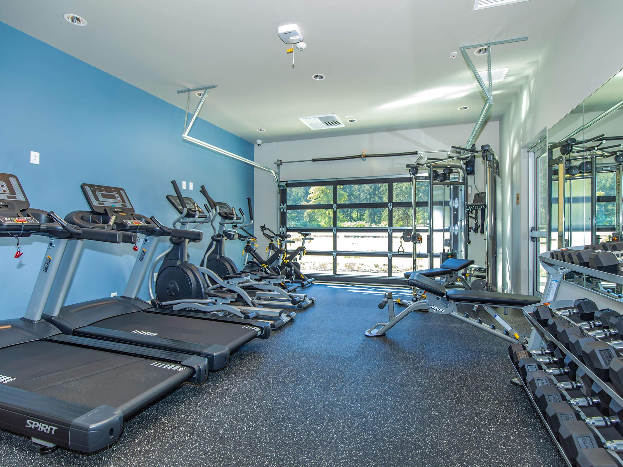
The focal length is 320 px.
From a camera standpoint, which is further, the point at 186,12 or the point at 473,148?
the point at 473,148

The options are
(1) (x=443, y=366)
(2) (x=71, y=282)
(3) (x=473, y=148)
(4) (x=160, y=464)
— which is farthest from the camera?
(3) (x=473, y=148)

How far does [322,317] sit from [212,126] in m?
4.07

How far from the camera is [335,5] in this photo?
2.74 meters

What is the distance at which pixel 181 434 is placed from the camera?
176cm

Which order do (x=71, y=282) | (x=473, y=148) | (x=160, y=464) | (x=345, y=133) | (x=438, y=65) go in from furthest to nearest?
(x=345, y=133)
(x=473, y=148)
(x=438, y=65)
(x=71, y=282)
(x=160, y=464)

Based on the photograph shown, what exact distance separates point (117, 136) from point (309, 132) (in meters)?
3.49

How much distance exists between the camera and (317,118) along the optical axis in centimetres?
564

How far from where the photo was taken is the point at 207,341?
2.65m

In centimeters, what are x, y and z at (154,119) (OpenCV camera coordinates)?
(-225, -165, 470)

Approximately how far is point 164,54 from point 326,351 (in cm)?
358

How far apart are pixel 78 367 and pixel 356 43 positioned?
3655 mm

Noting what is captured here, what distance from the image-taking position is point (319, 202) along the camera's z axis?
6.86 meters

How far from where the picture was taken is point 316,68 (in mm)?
3848

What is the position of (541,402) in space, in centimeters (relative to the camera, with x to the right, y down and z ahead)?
(119, 87, 161)

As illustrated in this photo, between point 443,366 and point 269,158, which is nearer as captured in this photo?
point 443,366

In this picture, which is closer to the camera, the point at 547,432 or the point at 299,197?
the point at 547,432

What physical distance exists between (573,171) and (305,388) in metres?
2.95

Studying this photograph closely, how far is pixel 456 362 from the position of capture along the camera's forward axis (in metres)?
2.62

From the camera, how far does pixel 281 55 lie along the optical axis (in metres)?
3.58

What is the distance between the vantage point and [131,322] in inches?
123

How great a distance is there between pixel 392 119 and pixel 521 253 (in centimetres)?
302

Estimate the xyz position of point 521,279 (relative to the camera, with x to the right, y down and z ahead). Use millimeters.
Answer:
(2954, 645, 4389)
